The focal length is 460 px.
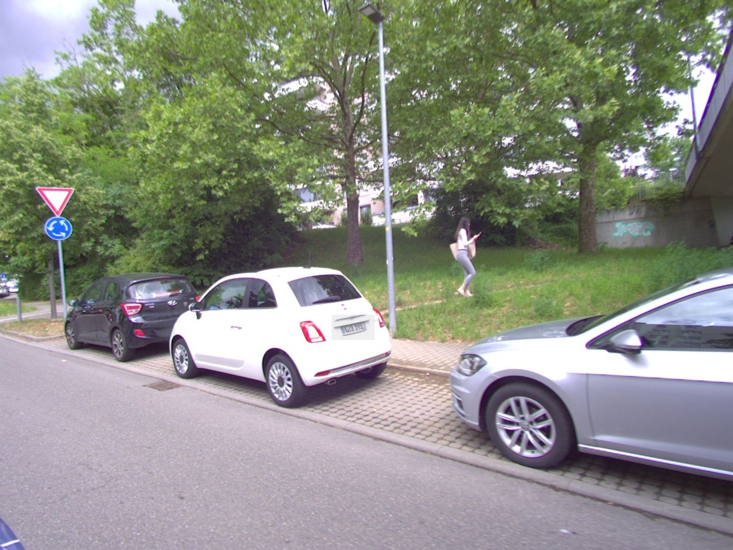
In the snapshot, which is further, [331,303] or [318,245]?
[318,245]

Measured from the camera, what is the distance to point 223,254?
19945 mm

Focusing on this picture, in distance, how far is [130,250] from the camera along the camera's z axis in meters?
21.4

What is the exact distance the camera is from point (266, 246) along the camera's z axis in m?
20.7

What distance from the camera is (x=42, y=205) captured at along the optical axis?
12.7 m

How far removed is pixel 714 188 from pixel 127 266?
26607 mm

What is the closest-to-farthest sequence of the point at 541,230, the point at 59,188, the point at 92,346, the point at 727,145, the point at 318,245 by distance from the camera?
1. the point at 92,346
2. the point at 59,188
3. the point at 727,145
4. the point at 318,245
5. the point at 541,230

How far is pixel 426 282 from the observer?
13325mm

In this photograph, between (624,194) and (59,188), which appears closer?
(59,188)

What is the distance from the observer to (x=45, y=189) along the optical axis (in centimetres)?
1141

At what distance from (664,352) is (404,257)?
1739cm

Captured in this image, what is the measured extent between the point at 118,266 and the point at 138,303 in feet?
49.5

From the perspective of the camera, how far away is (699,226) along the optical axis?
25666 millimetres

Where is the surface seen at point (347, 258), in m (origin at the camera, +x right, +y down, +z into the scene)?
(-0.77, -0.64, 18.10)

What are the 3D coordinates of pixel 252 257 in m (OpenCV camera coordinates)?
(-5.09, -0.74, 20.25)

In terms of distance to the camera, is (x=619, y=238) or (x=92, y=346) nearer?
(x=92, y=346)

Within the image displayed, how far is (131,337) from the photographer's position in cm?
755

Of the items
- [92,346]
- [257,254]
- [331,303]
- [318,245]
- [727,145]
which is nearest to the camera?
[331,303]

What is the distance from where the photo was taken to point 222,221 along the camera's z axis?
54.4ft

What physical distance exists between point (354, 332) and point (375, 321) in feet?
1.50

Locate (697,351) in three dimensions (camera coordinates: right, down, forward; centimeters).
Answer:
(196, 44, 286)

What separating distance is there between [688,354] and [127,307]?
25.4 feet

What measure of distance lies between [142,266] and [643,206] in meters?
26.3
